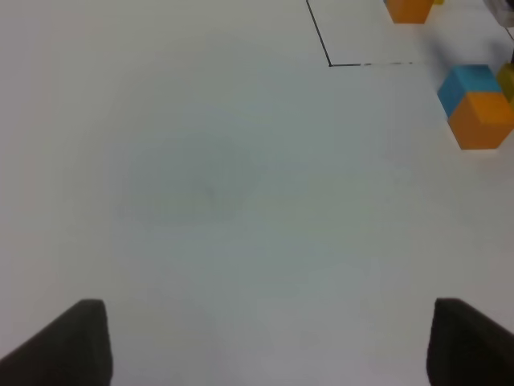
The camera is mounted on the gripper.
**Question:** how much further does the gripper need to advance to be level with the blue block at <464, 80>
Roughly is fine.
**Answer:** 37 centimetres along the approach axis.

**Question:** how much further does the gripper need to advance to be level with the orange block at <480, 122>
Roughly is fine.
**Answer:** 33 centimetres along the approach axis.

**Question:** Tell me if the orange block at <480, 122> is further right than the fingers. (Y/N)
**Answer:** Y

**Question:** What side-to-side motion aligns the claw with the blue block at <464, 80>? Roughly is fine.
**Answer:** 19 centimetres to the right, approximately.

